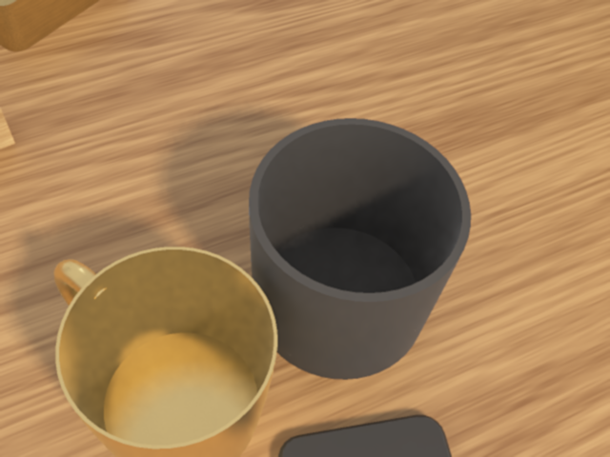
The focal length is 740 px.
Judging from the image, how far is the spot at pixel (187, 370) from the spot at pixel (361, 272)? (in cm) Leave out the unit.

10

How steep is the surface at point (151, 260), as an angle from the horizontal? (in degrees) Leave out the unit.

88

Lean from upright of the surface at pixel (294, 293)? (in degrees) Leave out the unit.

1

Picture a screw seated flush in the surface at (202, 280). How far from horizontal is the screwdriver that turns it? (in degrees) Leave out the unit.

4

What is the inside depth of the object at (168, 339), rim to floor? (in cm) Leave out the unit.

6

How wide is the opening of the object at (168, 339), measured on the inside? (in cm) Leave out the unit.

8

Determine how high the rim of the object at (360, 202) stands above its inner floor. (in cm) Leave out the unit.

8

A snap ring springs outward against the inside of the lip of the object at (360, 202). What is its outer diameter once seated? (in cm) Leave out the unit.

8

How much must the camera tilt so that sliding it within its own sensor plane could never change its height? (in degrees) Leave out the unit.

33

